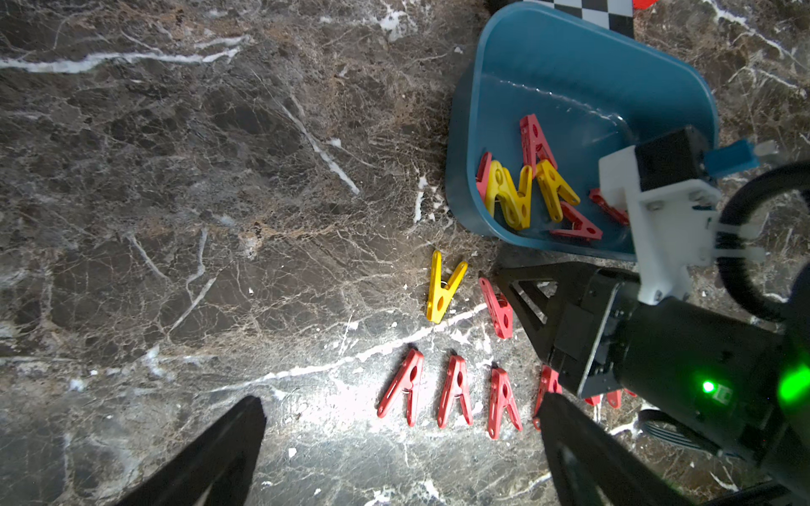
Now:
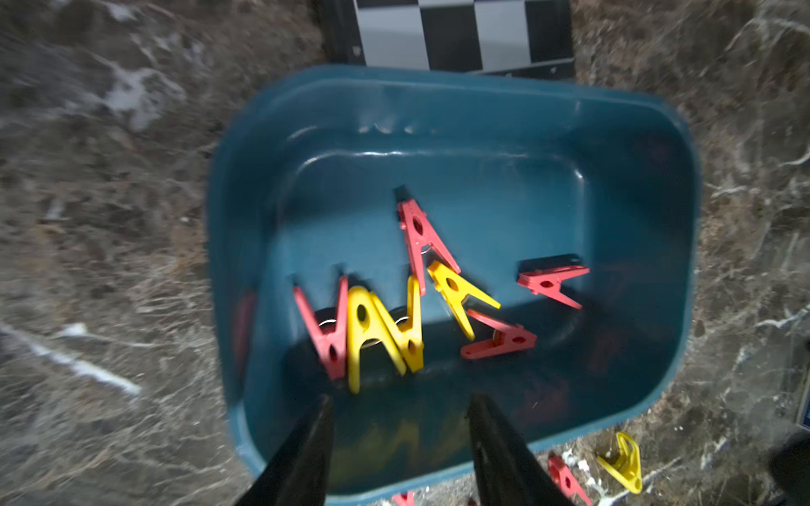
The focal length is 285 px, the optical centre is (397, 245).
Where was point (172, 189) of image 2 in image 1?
[400, 77]
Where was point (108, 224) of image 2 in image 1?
[366, 87]
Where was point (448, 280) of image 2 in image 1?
[550, 171]
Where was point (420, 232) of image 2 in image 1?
[536, 134]
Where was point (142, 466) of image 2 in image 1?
[349, 245]
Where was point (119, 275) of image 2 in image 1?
[364, 117]
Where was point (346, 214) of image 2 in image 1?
[490, 117]
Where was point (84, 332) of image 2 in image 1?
[339, 145]
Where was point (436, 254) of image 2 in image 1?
[543, 153]
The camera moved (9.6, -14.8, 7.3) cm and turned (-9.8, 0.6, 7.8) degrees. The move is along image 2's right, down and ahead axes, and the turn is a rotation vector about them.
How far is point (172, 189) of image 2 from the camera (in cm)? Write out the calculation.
In image 1: (400, 77)
Lens distortion: small, but non-square pixels can throw off triangulation
Depth by eye ≈ 14.7 cm
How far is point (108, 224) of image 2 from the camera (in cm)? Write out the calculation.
In image 1: (366, 87)
Lens distortion: small, but non-square pixels can throw off triangulation
Depth by eye ≈ 14.1 cm
